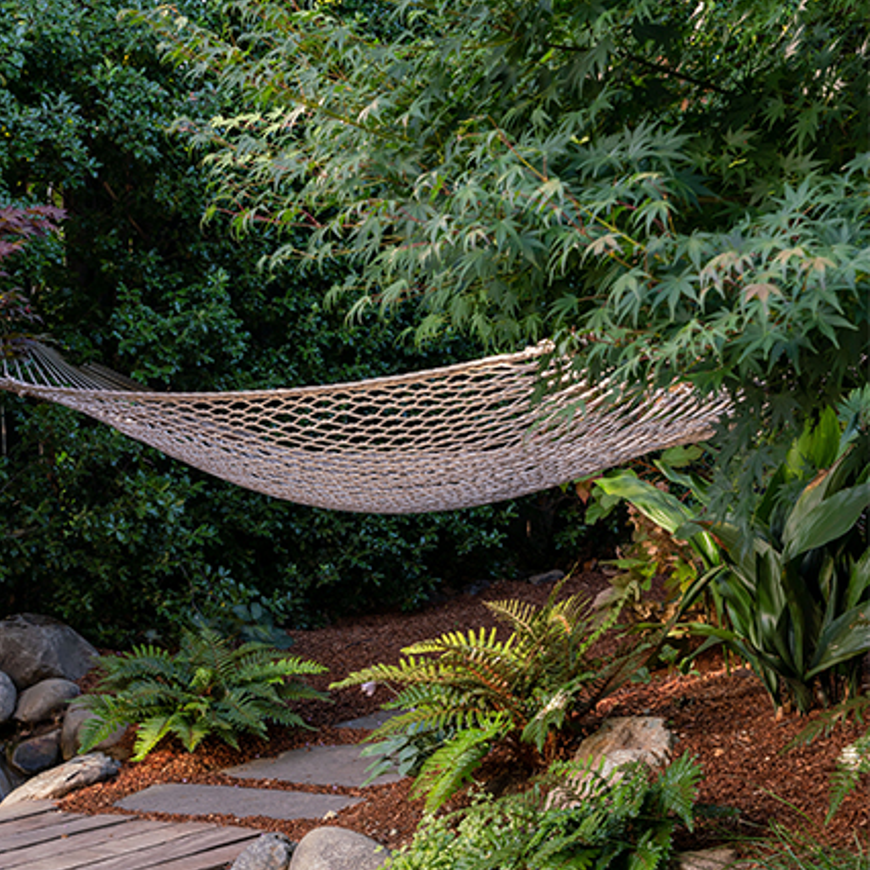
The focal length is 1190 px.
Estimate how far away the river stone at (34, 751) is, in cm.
510.2
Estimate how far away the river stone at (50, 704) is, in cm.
522.7
